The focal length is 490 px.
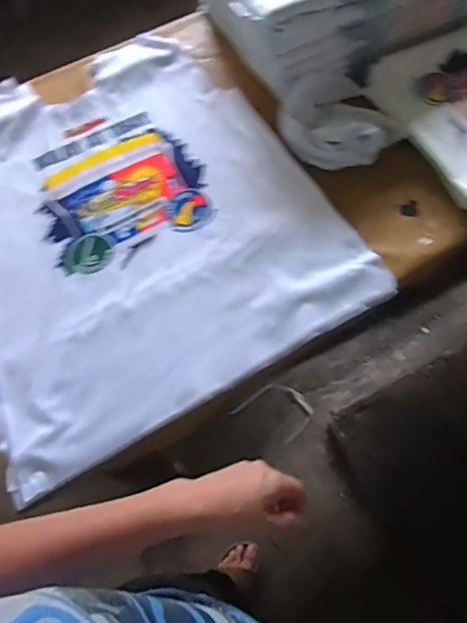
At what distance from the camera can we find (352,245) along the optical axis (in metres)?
0.721

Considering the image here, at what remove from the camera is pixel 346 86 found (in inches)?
33.32

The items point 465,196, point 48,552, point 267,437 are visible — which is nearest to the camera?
point 48,552

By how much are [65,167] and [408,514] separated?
93.0 cm

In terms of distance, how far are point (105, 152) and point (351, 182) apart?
43.1 centimetres

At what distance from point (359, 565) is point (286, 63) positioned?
963mm

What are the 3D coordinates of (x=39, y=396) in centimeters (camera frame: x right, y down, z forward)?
(-25.7, 11.0, 69.1)

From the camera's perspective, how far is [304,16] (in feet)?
2.434

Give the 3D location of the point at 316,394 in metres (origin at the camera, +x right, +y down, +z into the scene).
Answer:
(0.231, 0.225, 1.382)

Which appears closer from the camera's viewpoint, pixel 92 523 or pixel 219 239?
pixel 92 523

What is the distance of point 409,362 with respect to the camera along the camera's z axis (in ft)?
4.488

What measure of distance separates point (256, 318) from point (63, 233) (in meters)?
0.345

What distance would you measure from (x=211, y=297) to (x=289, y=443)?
2.449ft

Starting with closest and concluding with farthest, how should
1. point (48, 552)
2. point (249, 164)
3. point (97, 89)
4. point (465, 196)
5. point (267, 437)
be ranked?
point (48, 552)
point (465, 196)
point (249, 164)
point (97, 89)
point (267, 437)

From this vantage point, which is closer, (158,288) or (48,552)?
(48,552)

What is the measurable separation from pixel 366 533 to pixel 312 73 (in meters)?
0.918

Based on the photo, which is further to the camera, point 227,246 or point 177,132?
point 177,132

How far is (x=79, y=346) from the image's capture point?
707 mm

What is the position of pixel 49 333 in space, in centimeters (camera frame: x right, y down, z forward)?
(-26.0, 2.8, 72.6)

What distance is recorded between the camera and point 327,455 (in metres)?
1.283

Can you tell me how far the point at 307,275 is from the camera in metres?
0.703

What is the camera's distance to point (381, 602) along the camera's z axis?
3.089 feet

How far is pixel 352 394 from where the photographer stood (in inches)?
54.11
